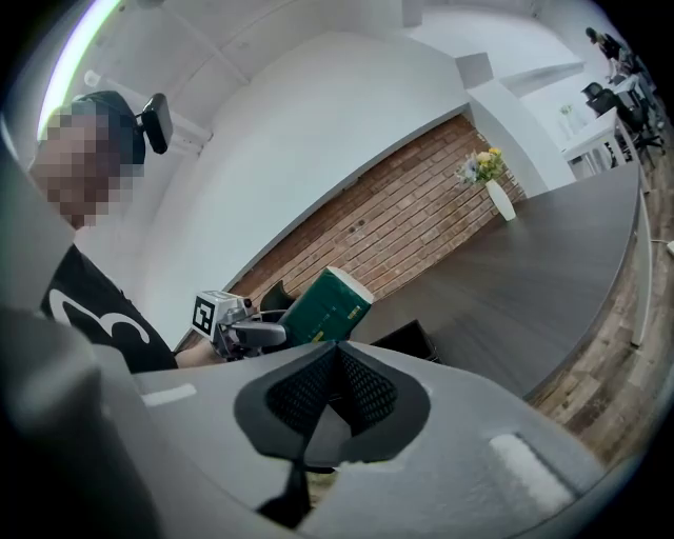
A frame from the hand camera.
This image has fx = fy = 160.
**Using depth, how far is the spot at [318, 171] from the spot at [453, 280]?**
83 cm

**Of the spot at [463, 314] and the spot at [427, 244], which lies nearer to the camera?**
the spot at [463, 314]

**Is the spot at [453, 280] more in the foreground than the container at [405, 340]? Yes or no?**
no

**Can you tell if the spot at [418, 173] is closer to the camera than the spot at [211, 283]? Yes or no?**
yes

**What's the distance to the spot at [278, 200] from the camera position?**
86 cm

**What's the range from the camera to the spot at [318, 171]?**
79 cm

